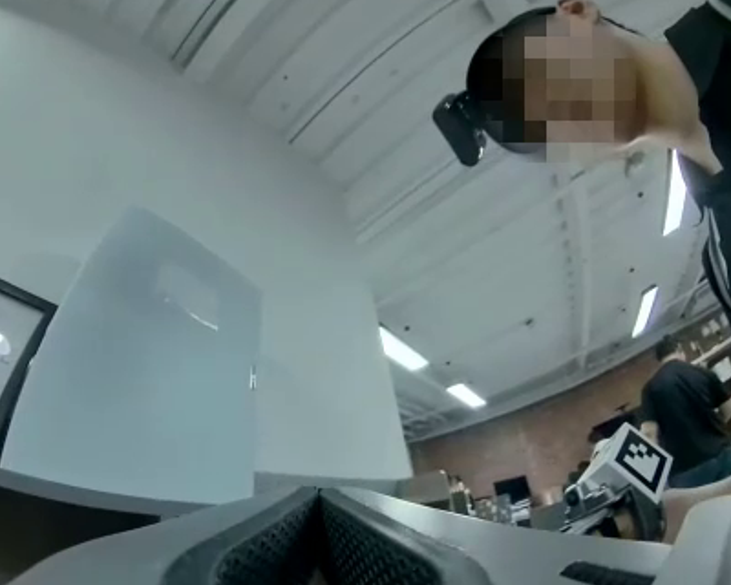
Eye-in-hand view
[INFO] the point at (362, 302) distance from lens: 98 centimeters.
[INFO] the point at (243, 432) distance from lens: 26 centimeters.
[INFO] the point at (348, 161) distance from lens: 159 centimeters.
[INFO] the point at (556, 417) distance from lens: 429 centimeters.
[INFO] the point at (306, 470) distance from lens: 39 centimeters.
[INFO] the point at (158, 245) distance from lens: 28 centimeters.
